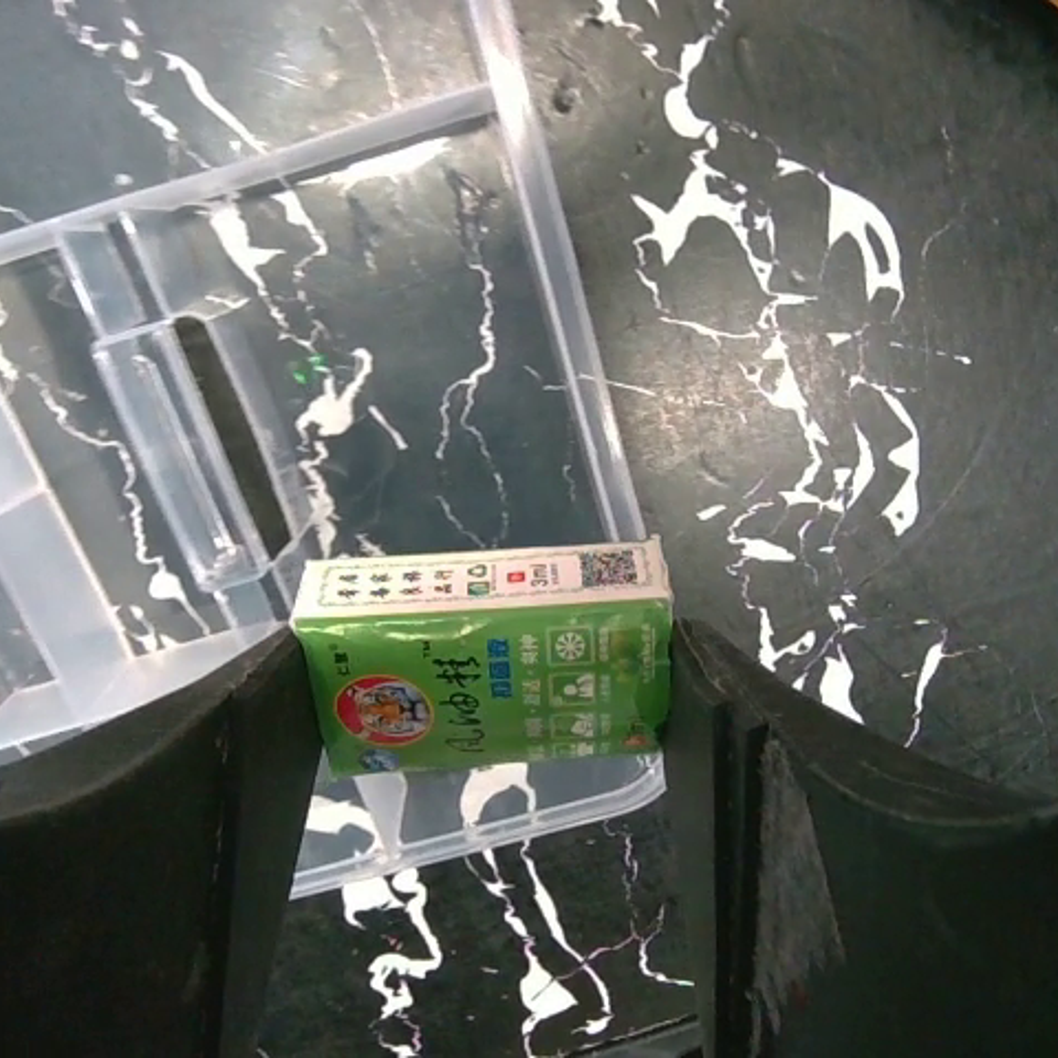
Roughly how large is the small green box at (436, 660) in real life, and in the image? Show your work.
Actual size ≈ 5.4 cm
Edge pixels: (310, 669), (666, 644)
Size in pixels = sqrt((666 - 310)^2 + (669 - 644)^2) = 357 px
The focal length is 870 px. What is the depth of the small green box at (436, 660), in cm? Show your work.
Distance = focal length * actual size / size in pixels = 870 * 5.4 / 357 = 13.2 cm
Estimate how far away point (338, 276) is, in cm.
17.5
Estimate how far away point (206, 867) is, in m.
0.090
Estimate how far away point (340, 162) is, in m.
0.167
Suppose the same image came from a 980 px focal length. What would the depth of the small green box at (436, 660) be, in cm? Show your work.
Distance = focal length * actual size / size in pixels = 980 * 5.4 / 357 = 14.8 cm
